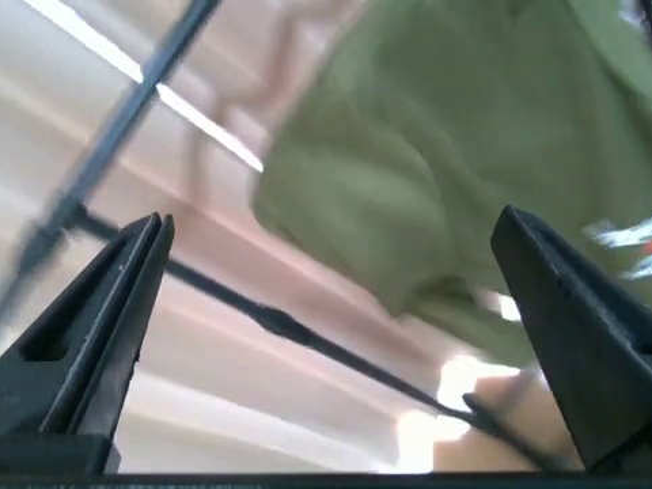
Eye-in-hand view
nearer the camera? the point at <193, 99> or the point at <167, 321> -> The point at <193, 99>
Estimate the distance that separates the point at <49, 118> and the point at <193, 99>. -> Approx. 18.2 centimetres
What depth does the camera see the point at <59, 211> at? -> Approx. 40.6 centimetres
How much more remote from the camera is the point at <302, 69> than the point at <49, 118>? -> Approx. 13.4 centimetres
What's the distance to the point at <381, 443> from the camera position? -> Approx. 114.6 centimetres
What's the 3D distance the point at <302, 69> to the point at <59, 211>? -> Approx. 41.7 centimetres
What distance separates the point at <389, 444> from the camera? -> Approx. 116.9 centimetres
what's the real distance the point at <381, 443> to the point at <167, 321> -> Approx. 70.1 centimetres
